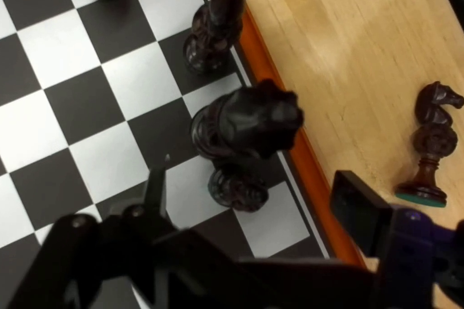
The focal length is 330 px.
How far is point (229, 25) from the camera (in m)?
0.152
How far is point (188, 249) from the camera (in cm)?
8.9
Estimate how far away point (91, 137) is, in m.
0.211
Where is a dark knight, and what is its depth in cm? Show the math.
Location: (435, 137)
Edge pixels: (418, 203), (447, 85)
Apparent span = √((447 − 418)² + (203 − 85)²) = 122 px
Actual span ≈ 9.0 cm
Depth = focal length × actual span / apparent span = 330 × 9.0 / 122 = 24.3 cm
